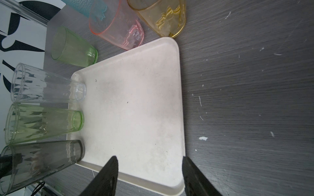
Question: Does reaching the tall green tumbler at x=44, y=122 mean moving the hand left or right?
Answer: left

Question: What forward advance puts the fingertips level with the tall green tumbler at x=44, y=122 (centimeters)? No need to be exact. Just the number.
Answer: 14

